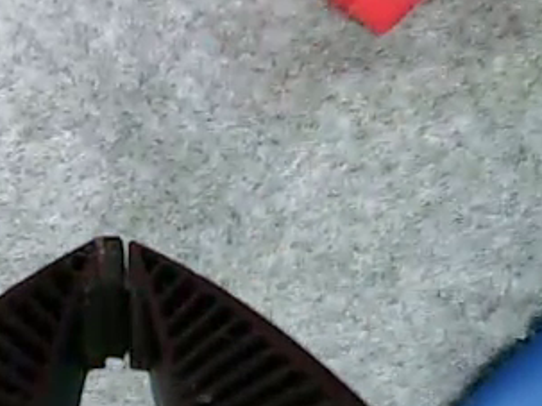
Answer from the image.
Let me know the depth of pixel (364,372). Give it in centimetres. Around 22.2 centimetres.
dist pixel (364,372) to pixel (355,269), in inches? Around 1.4 inches.
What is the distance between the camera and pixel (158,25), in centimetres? Around 15.6 centimetres.
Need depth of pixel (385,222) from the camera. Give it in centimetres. Around 19.3 centimetres.
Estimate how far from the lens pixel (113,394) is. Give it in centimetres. Around 21.8 centimetres.
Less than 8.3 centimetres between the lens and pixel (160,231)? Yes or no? No.
